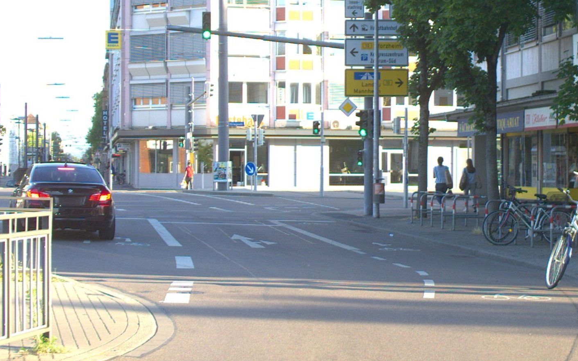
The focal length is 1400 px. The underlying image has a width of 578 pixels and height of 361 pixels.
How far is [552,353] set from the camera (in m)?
11.1

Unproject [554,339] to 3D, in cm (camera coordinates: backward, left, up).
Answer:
(-1186, -225, -134)

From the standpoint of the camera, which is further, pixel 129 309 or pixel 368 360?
pixel 129 309

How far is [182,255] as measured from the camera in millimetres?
23178

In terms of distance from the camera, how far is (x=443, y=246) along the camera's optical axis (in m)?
28.3

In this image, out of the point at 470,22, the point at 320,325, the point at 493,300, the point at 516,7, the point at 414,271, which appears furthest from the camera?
the point at 470,22

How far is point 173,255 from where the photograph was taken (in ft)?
75.8

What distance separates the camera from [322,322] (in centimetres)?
1291

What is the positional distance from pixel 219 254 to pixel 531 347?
1253cm

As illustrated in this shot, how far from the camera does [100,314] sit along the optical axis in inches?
503

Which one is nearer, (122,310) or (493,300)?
(122,310)

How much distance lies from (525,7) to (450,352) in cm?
1564

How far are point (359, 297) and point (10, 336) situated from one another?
263 inches

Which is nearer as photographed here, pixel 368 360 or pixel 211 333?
pixel 368 360

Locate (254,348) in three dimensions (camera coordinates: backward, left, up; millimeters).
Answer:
(-10988, 274, -1313)

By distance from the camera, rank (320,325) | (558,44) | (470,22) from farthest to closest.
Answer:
(558,44) > (470,22) > (320,325)

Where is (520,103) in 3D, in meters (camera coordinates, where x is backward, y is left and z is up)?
(-37.78, -6.26, 2.07)

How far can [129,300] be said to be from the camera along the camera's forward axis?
47.4ft

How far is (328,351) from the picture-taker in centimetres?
1088

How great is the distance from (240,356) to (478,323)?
11.1 feet

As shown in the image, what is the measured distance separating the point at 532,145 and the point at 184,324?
1314 inches

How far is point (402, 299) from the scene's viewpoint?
15.3 m

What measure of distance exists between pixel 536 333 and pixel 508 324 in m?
0.73
